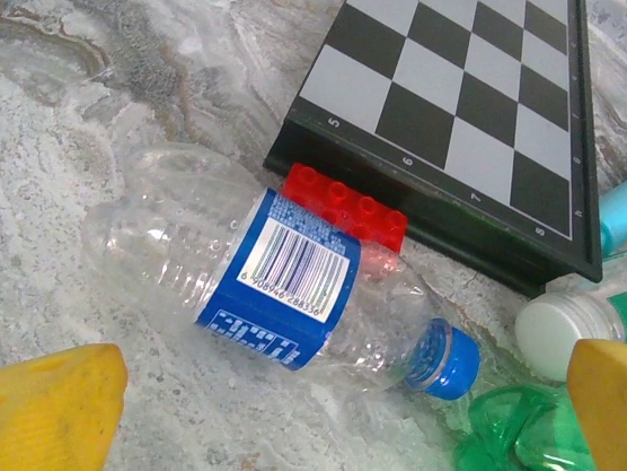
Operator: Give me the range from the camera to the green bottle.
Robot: about 16.3 cm
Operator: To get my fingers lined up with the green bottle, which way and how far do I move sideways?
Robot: right: 6.8 cm
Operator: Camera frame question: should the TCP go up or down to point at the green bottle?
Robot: down
